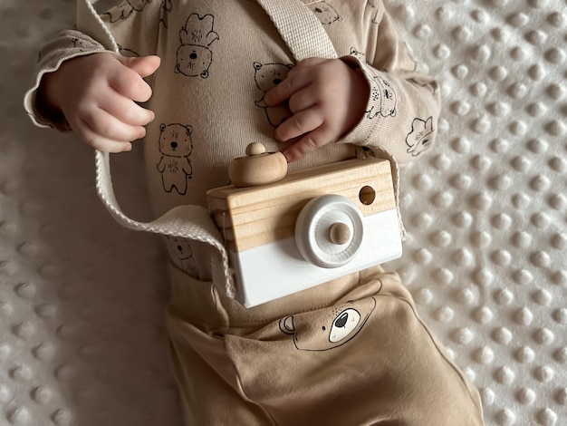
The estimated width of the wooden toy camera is 3.7 inches.
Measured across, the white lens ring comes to 1.5 inches.
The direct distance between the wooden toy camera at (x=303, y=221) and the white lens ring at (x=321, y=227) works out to 0.4 inches.
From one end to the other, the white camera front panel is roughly 3.7 inches.
